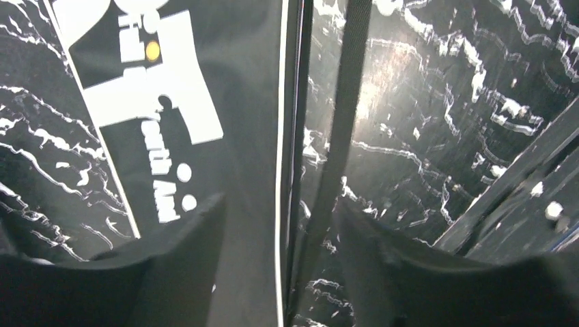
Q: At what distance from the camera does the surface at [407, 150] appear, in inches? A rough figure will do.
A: Depth: 10 in.
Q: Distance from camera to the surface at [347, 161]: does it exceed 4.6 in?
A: Yes.
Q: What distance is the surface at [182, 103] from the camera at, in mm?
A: Its depth is about 242 mm.
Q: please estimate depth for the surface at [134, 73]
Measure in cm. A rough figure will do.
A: Estimated at 23 cm.
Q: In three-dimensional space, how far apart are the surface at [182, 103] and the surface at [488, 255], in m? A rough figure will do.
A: 0.33 m or so.
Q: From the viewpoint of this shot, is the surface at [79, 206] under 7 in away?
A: No.
